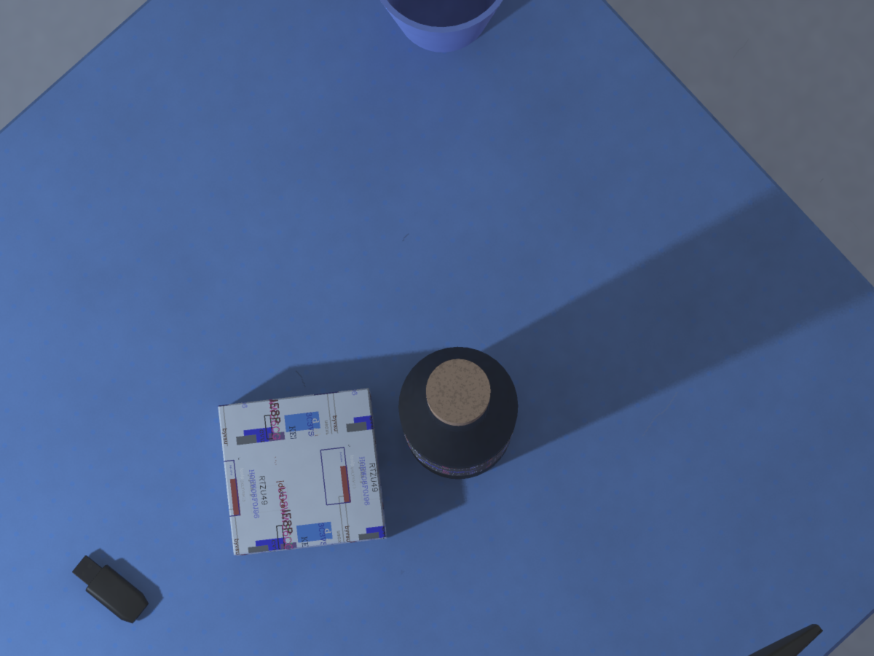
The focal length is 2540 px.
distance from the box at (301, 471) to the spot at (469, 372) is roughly 0.23 meters
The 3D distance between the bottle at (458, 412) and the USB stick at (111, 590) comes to 0.30 meters.
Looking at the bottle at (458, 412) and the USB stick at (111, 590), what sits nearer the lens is the bottle.
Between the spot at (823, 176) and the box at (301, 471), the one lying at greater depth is the spot at (823, 176).
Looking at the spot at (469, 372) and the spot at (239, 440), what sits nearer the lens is the spot at (469, 372).
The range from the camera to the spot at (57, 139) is 1.43 meters.
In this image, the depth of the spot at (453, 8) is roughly 1.43 meters.
